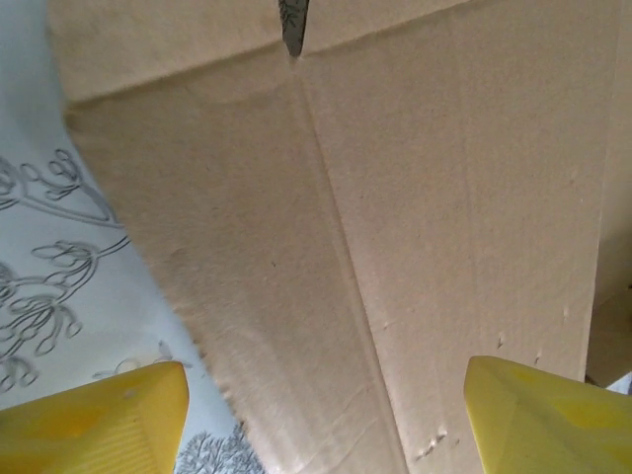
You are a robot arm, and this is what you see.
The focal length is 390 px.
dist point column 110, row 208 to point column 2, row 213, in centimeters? Around 2.1 cm.
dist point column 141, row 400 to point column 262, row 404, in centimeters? Around 7.0 cm.
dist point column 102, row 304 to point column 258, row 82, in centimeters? Around 7.2 cm.
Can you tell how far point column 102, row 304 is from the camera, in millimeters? Roughly 99 mm from the viewpoint.
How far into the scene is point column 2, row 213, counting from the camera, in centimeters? It's about 8.3 cm away.
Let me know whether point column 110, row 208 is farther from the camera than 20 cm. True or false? false
